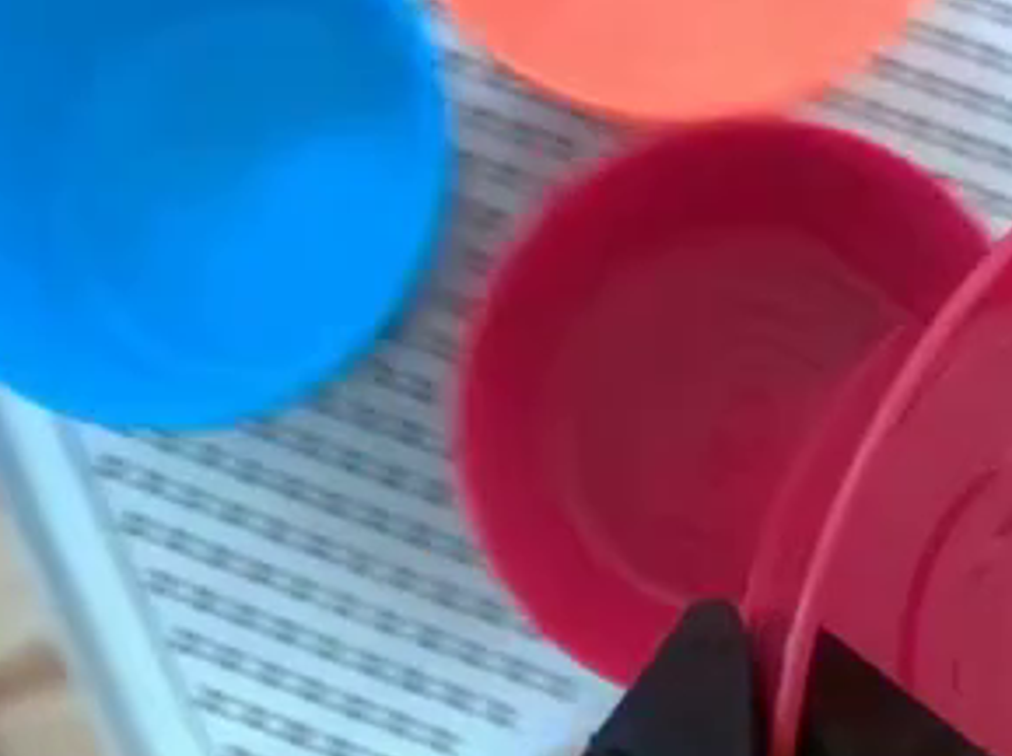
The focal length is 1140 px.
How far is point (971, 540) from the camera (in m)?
0.134
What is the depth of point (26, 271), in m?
0.260
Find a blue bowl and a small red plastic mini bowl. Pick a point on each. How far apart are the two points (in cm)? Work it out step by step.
Blue bowl: at (169, 152), depth ≈ 27.9 cm
Small red plastic mini bowl: at (712, 274), depth ≈ 26.5 cm
Difference across the image ≈ 13.8 cm
Depth difference = 27.9 - 26.5 = 1.4 cm
Distance = √(difference across the image² + depth difference²) = √(13.8² + 1.4²) = 13.9 cm
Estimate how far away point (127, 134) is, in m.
0.277
